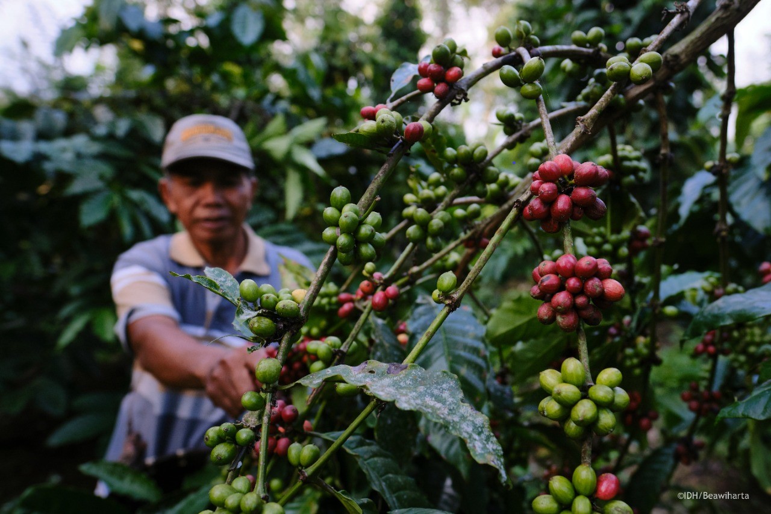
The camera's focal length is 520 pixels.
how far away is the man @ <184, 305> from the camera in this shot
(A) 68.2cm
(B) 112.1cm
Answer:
(B) 112.1cm
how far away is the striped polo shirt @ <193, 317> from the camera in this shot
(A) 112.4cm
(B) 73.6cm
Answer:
(A) 112.4cm
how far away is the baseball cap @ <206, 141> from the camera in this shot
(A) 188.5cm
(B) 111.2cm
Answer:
(B) 111.2cm
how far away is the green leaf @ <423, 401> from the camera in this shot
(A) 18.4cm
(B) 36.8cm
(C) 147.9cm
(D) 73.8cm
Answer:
(B) 36.8cm
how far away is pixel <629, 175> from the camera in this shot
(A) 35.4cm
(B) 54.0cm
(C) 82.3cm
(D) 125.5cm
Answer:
(B) 54.0cm
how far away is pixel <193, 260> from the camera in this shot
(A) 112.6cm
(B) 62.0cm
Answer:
(A) 112.6cm
